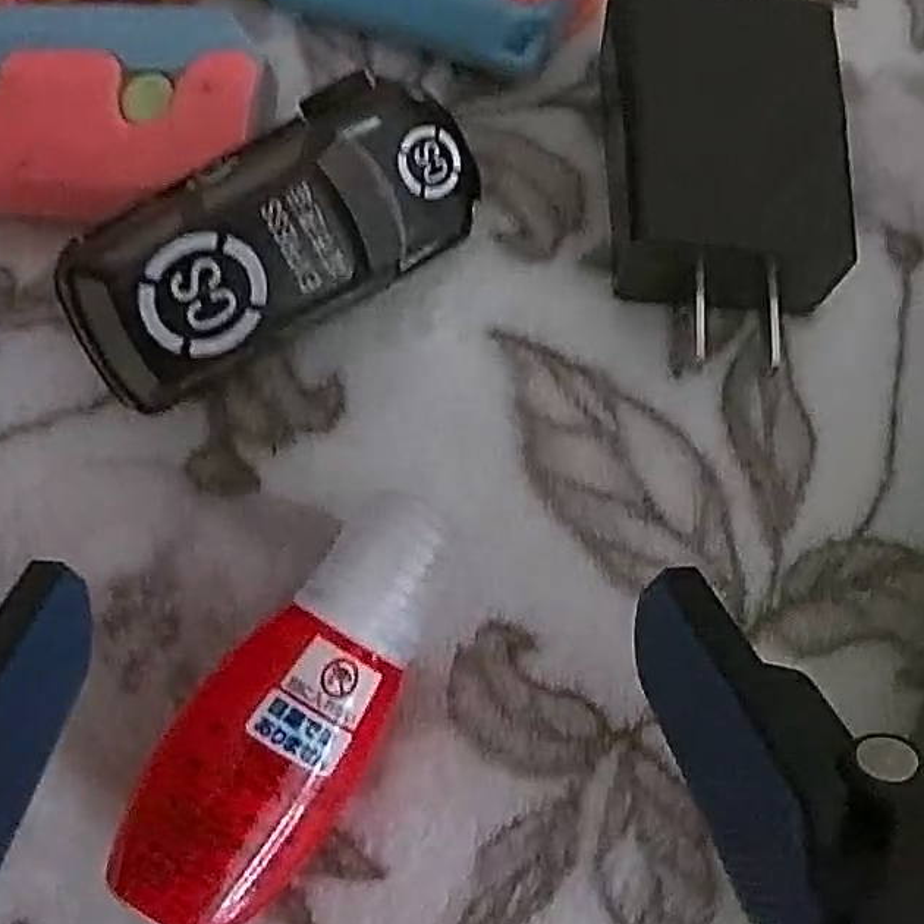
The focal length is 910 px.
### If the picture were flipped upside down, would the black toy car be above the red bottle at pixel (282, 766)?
no

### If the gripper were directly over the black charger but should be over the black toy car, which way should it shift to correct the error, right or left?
left

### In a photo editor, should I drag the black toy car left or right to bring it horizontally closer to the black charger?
right

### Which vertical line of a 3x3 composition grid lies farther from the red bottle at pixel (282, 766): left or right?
right

